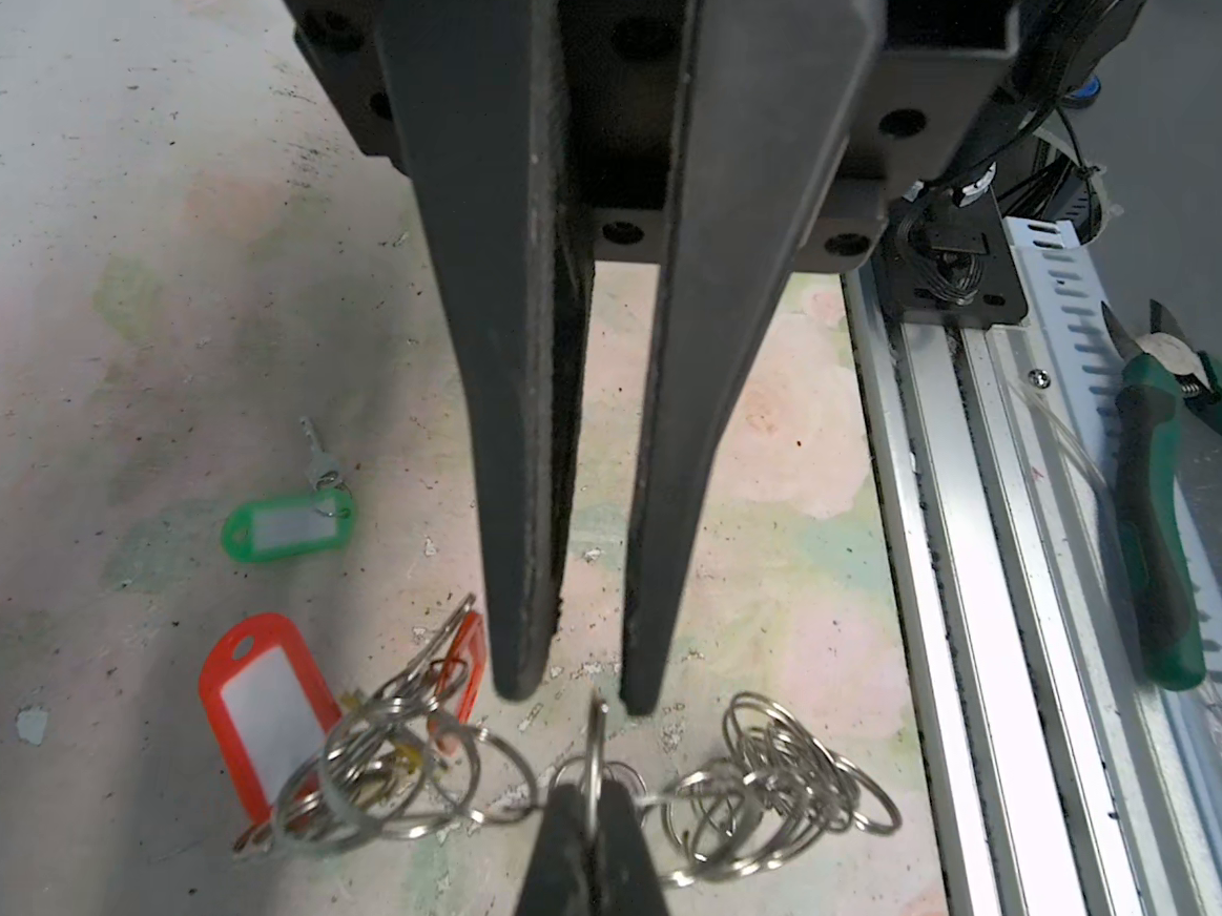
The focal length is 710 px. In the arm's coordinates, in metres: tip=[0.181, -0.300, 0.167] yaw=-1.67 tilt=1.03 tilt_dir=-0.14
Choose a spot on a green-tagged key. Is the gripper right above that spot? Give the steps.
Green-tagged key: at (288, 527)
Where the gripper would land: (539, 856)
Error right in the image ≈ -0.100 m
Error up in the image ≈ 0.102 m
Image right, in the arm's axes = (cos(yaw), sin(yaw)) = (cos(-1.67), sin(-1.67)) = (-0.099, -0.995)
Image up, in the arm's axes = (-sin(yaw), cos(yaw)) = (0.995, -0.099)
Move = error right × image right + error up × image up = -0.100 × (-0.099, -0.995) + 0.102 × (0.995, -0.099) = (0.111, 0.089) m
Goal = tip + move = (0.181, -0.300) + (0.111, 0.089) = (0.292, -0.211) m
Length of the move = √(0.111² + 0.089²) = 0.142 m
Lined up (within 0.02 m)? 0.142 ≥ 0.02, so no
